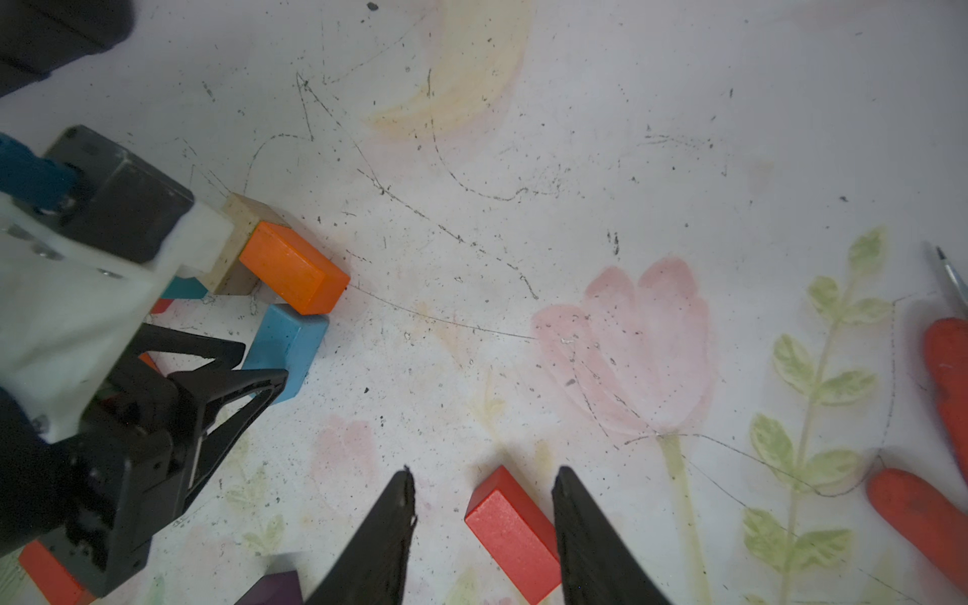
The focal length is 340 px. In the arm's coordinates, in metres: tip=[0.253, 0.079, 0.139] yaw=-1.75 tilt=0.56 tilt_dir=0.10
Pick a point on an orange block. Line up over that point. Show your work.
Orange block: pixel (280, 257)
Spot straight below the gripper: (514, 397)
Offset right in the picture ~ -0.148 m
Offset up in the picture ~ 0.082 m
Picture right, in the arm's axes = (cos(yaw), sin(yaw)) = (cos(-1.75), sin(-1.75)) = (-0.178, -0.984)
Picture up, in the arm's axes = (-sin(yaw), cos(yaw)) = (0.984, -0.178)
Move = offset right * picture right + offset up * picture up = -0.148 * (-0.178, -0.984) + 0.082 * (0.984, -0.178) = (0.107, 0.131) m
Goal = tip + move = (0.253, 0.079) + (0.107, 0.131) = (0.360, 0.210) m
Length of the move = sqrt(0.107**2 + 0.131**2) = 0.169 m
Lined up before moving (within 0.02 m)? 0.169 >= 0.02, so no
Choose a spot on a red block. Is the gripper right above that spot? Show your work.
Red block: pixel (505, 520)
Spot straight below the gripper: (514, 397)
Offset right in the picture ~ -0.002 m
Offset up in the picture ~ -0.059 m
Picture right, in the arm's axes = (cos(yaw), sin(yaw)) = (cos(-1.75), sin(-1.75)) = (-0.178, -0.984)
Picture up, in the arm's axes = (-sin(yaw), cos(yaw)) = (0.984, -0.178)
Move = offset right * picture right + offset up * picture up = -0.002 * (-0.178, -0.984) + (-0.059) * (0.984, -0.178) = (-0.058, 0.012) m
Goal = tip + move = (0.253, 0.079) + (-0.058, 0.012) = (0.195, 0.091) m
Length of the move = sqrt((-0.058)**2 + 0.012**2) = 0.059 m
Lined up (within 0.02 m)? 0.059 >= 0.02, so no
